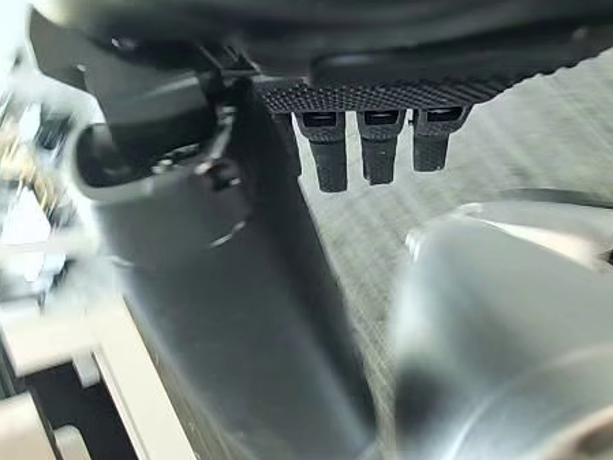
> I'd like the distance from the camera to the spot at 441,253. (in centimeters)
9.8 cm
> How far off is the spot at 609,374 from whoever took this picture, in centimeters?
6.6 cm
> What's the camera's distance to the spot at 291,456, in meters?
0.087 m
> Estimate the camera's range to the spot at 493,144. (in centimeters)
57.4 cm
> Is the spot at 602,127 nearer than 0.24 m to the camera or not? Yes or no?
No
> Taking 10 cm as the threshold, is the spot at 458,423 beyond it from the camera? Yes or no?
No
